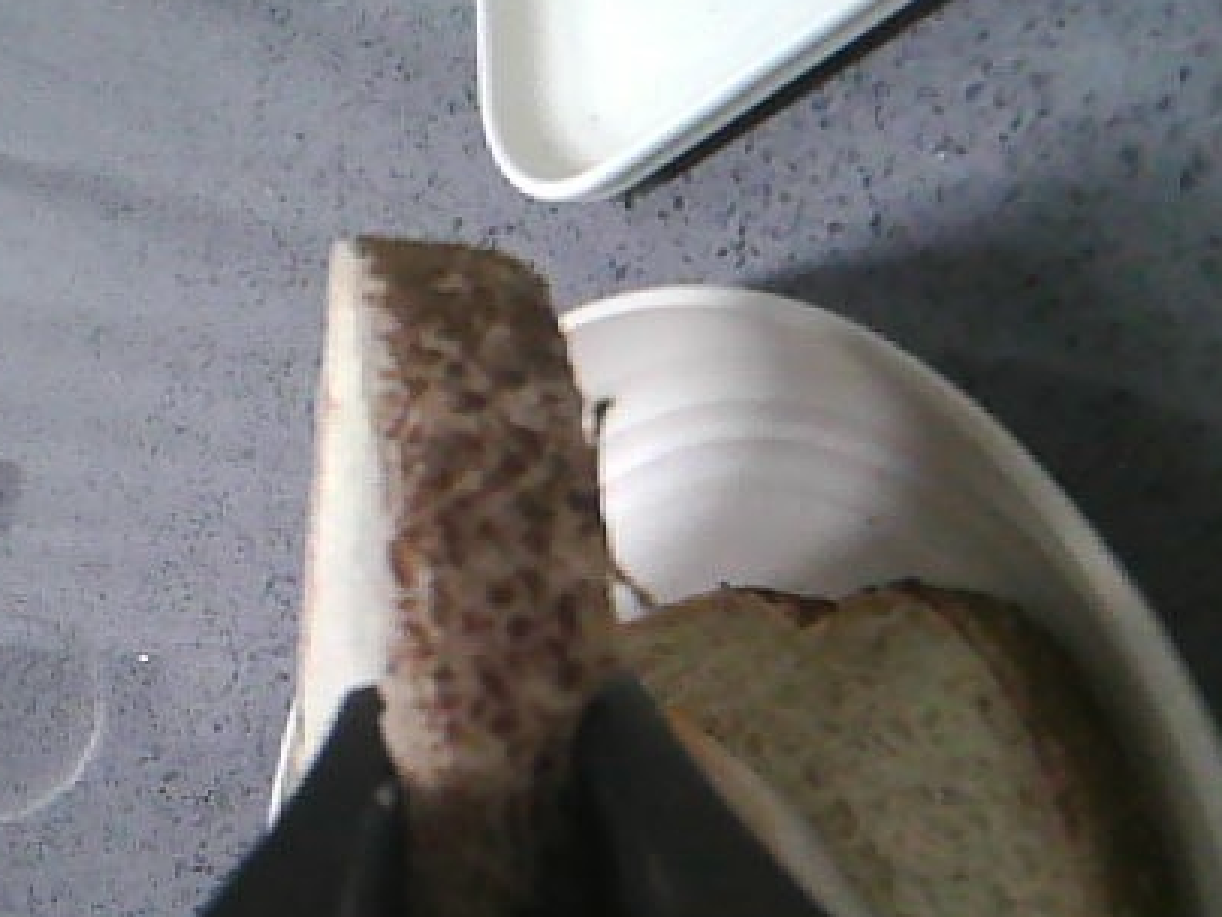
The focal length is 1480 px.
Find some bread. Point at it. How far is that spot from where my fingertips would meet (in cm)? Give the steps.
Where the fingertips would meet: pixel (514, 792), depth ≈ 11.7 cm
Bread: pixel (957, 773), depth ≈ 16.3 cm
Ahead = object depth - fingertip depth = 16.3 - 11.7 = 4.6 cm
Right of the fingertips ≈ 5.0 cm
Down from the fingertips ≈ 1.0 cm
Distance = √(ahead² + right² + down²) = √(4.6² + 5.0² + 1.0²) = 6.9 cm
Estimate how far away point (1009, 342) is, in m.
0.194
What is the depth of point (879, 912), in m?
0.167
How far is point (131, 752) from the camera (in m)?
0.397
